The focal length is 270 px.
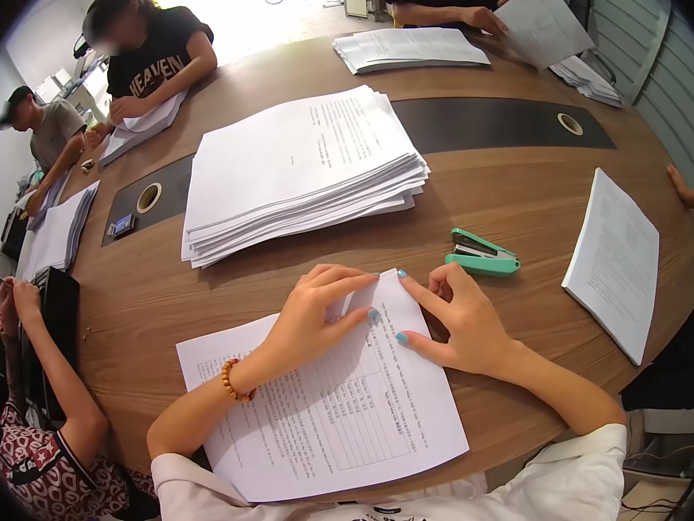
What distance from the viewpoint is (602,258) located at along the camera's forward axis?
0.259 m

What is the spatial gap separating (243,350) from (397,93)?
0.478 meters

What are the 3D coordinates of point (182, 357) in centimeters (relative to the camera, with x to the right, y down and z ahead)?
(-20.7, 12.0, 27.5)

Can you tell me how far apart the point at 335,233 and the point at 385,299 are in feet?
0.356

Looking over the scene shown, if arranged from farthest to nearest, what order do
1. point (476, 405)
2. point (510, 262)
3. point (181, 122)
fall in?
point (181, 122) → point (510, 262) → point (476, 405)

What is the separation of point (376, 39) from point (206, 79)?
46.0 cm

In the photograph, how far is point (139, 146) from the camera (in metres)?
0.489

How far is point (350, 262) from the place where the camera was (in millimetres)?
319

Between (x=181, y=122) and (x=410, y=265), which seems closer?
(x=410, y=265)

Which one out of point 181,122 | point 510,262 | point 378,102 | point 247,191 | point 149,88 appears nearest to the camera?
point 510,262

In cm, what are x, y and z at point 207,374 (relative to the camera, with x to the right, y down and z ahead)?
(-16.7, 13.4, 26.6)

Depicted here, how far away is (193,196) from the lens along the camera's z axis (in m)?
0.330

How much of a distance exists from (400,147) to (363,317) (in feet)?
0.670

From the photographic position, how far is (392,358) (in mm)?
255

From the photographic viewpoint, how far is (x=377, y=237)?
32.7 cm

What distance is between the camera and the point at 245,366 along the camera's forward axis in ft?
0.757

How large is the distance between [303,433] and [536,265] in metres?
0.340

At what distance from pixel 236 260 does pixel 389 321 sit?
20.9 cm

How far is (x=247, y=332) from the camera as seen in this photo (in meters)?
0.283

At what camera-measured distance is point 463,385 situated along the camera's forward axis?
0.247 m

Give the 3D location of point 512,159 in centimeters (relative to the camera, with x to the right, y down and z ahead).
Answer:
(25.7, -15.9, 33.8)

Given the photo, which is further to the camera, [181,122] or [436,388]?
[181,122]

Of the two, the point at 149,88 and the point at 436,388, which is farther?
the point at 149,88
